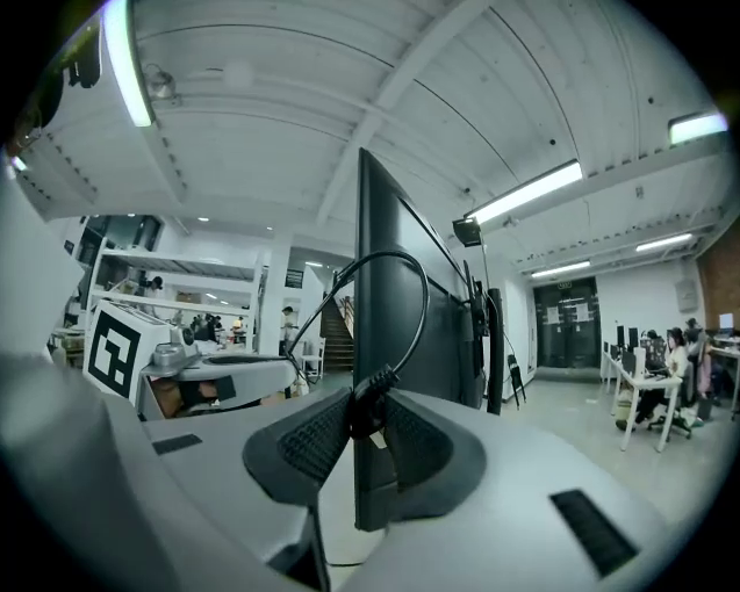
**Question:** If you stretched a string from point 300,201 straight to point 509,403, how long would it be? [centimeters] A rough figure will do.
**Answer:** Around 473 centimeters

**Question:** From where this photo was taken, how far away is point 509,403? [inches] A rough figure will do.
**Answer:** Around 94 inches

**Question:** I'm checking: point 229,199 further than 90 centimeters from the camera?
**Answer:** Yes

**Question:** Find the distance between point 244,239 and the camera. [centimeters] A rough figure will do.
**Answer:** Around 530 centimeters

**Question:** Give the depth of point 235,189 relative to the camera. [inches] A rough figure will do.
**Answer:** Around 67 inches

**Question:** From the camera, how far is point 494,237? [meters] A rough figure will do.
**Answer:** Around 2.50 meters

